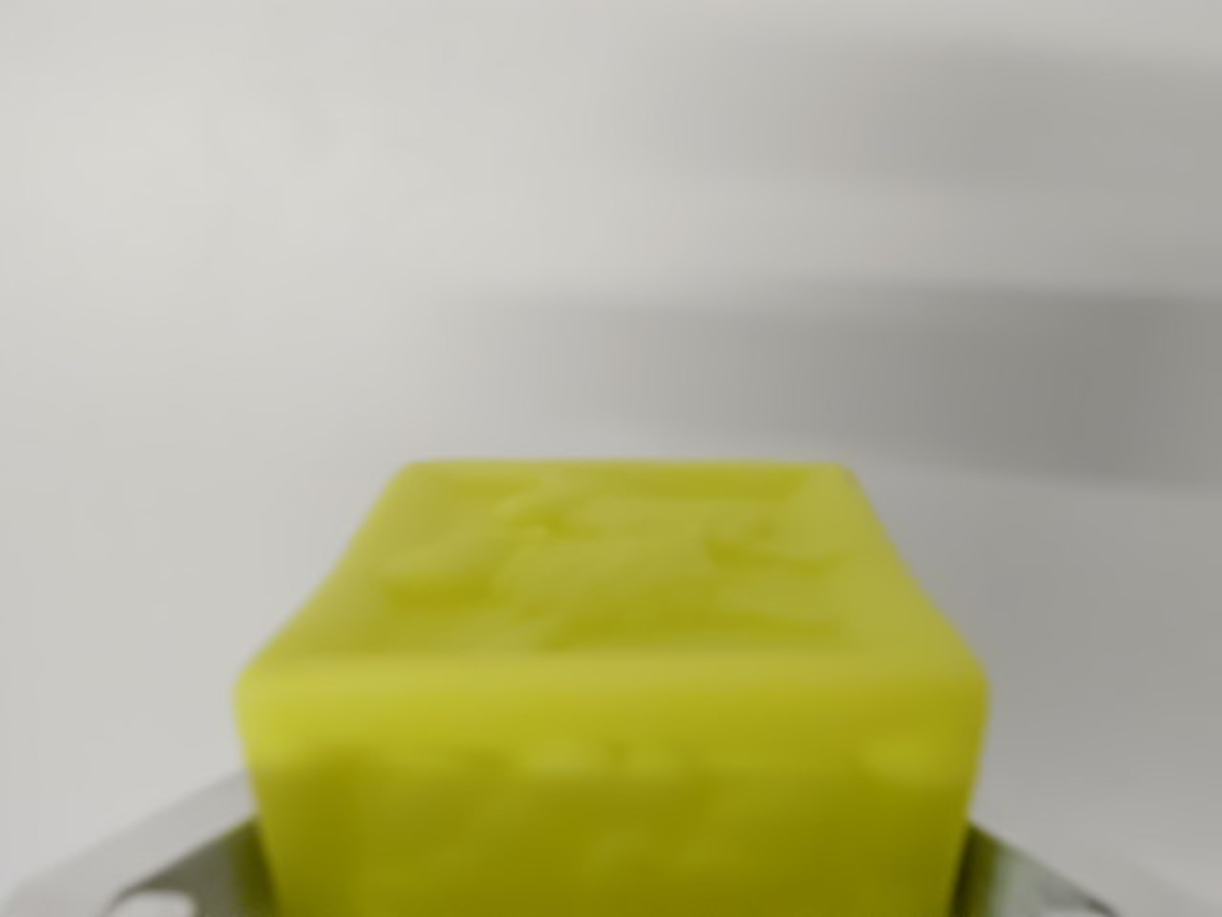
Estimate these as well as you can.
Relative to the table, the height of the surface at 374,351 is 0 millimeters.
